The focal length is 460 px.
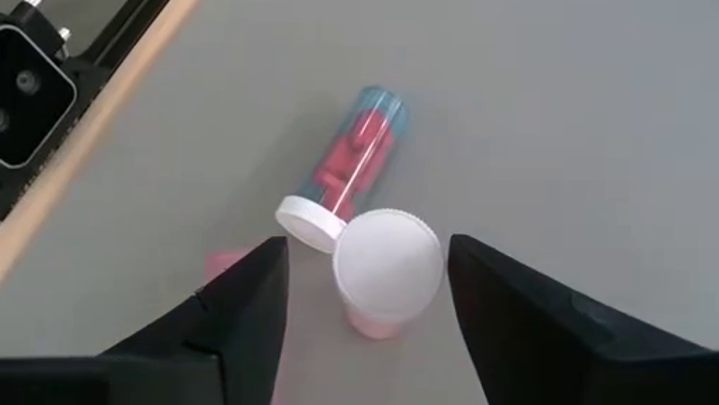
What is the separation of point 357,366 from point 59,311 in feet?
0.38

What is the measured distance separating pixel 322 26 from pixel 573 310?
0.19 meters

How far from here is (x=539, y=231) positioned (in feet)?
0.60

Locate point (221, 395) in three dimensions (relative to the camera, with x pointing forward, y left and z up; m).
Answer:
(0.058, 0.018, -0.024)

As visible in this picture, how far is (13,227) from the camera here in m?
0.18

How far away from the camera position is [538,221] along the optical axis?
184 millimetres

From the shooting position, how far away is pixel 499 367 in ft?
0.29

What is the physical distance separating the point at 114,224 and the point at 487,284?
0.16m

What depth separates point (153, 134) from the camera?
0.662ft

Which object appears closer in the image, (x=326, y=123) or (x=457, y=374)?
(x=457, y=374)

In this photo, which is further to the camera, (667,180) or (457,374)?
(667,180)

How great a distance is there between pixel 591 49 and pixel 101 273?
0.24 metres

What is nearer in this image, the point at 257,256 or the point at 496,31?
the point at 257,256

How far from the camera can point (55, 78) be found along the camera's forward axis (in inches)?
7.05

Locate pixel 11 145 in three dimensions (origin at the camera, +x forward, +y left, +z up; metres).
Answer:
(0.170, 0.136, 0.022)

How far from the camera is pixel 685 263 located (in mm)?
177

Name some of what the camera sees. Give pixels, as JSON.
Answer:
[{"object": "upright pink bottle", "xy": [384, 274]}]

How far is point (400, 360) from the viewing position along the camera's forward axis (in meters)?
0.16
